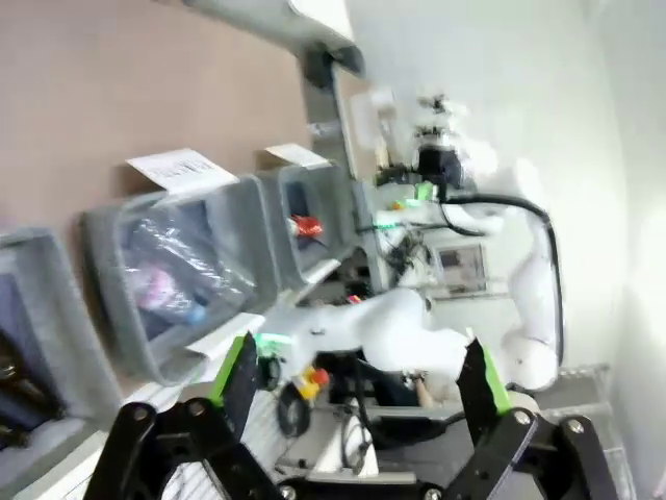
distant one of pixel column 100, row 428, pixel column 492, row 245	Pixel column 492, row 245
farther of pixel column 566, row 242 and pixel column 195, row 274	Pixel column 566, row 242
pixel column 623, row 158 to pixel column 100, row 428 straight line	2.8 m
lens-to-pixel column 398, row 69 distance	2.4 m
camera range to pixel column 624, row 335	2.0 m
camera-to-pixel column 623, row 158 distance	1.8 m
